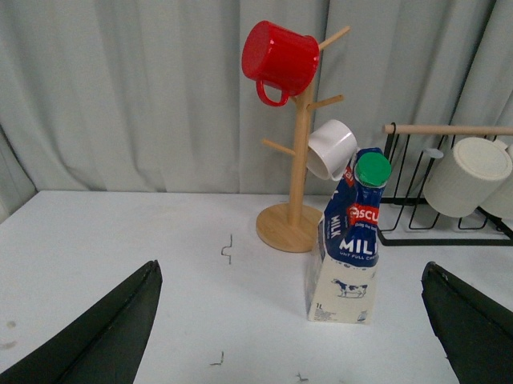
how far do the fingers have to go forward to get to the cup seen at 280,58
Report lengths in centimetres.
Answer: 30.8
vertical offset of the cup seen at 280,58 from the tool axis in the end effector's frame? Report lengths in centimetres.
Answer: up: 2.6
